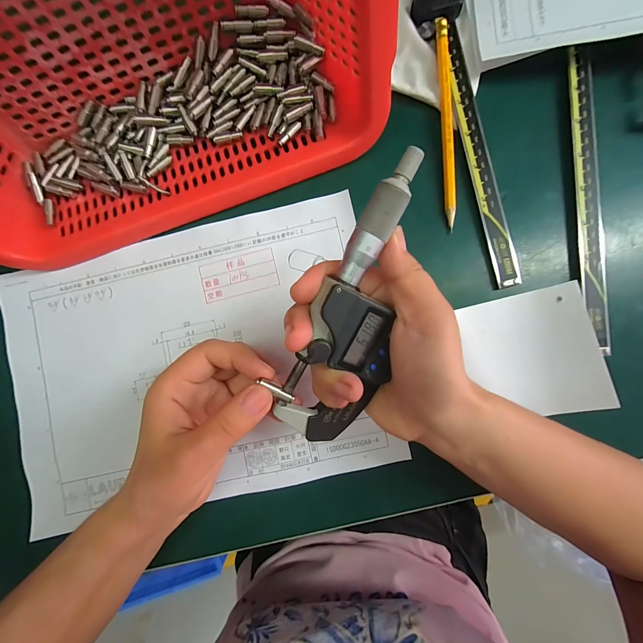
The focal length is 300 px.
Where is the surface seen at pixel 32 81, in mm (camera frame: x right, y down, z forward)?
(-203, -168, 214)

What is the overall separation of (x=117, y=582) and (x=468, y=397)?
237 mm

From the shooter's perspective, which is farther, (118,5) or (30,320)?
(30,320)

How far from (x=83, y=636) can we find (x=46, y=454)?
0.13 metres

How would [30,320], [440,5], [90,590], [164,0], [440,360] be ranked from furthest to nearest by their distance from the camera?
[30,320], [440,5], [164,0], [90,590], [440,360]

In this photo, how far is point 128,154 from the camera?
235mm

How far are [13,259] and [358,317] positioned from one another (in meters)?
0.26

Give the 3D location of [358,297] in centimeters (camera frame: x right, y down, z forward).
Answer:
(1.8, -1.2, 14.9)

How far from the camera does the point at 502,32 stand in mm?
219

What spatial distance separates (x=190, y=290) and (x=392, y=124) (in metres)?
0.21

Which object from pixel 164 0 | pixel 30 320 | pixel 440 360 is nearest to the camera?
pixel 440 360

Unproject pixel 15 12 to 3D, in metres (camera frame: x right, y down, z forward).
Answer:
(-0.187, -0.190, 0.186)

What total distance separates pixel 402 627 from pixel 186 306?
26.3cm

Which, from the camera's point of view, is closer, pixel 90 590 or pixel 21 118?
pixel 90 590

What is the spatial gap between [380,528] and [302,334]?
0.835 ft

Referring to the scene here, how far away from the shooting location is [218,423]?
15.5cm

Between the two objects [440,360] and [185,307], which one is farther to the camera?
[185,307]

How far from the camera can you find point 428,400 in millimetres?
149

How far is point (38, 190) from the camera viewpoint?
23.6 centimetres

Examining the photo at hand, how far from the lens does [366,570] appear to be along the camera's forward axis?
269mm

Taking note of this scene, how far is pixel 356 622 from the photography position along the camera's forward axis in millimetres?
196

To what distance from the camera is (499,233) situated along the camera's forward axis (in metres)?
0.23

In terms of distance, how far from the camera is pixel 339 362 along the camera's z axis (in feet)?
0.53
